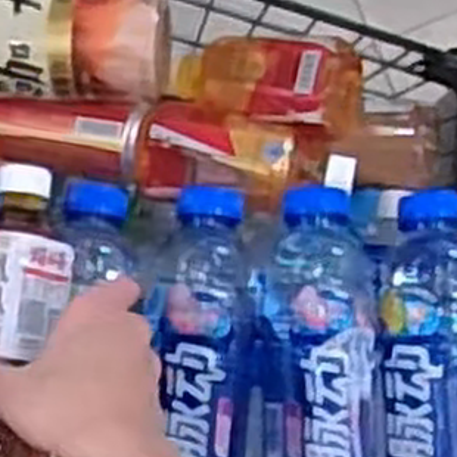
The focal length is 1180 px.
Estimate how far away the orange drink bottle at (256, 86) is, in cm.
75.9
